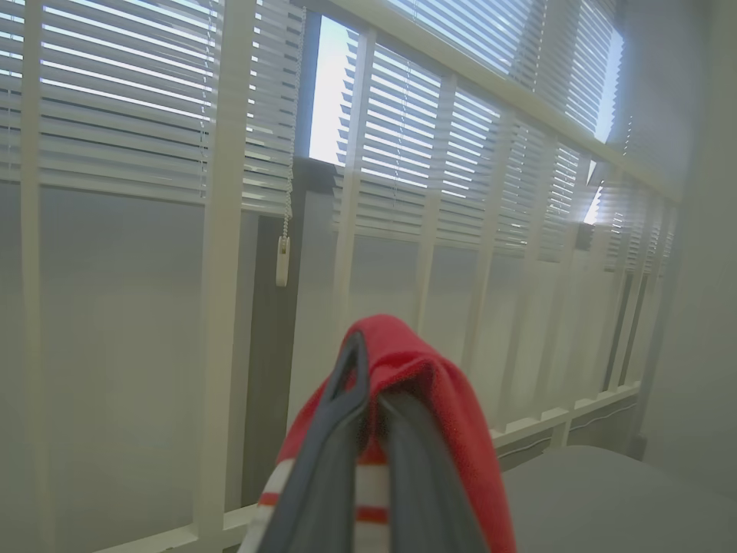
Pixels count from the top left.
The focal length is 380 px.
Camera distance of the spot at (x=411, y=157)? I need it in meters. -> ~0.673 m.
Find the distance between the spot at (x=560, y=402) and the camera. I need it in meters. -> ~0.996 m.
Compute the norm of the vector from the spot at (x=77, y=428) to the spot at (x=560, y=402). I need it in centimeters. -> ~106.3 cm.
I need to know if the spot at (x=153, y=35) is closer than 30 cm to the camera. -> No.
